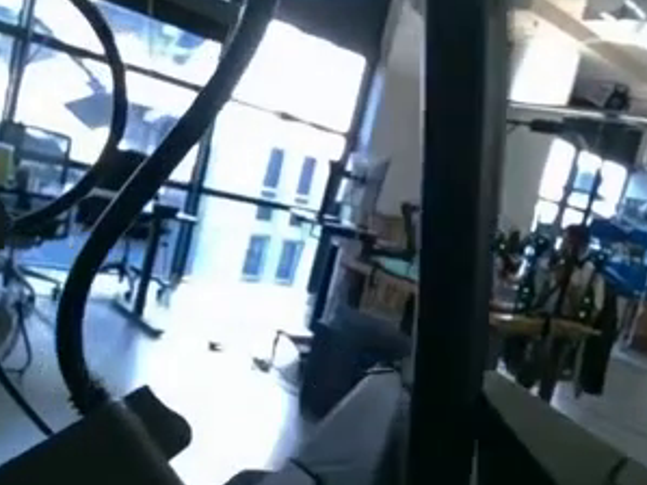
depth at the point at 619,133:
18 feet
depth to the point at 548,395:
12 feet
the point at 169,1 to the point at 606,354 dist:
12 feet
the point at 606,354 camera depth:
14 feet
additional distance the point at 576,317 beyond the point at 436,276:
12 feet
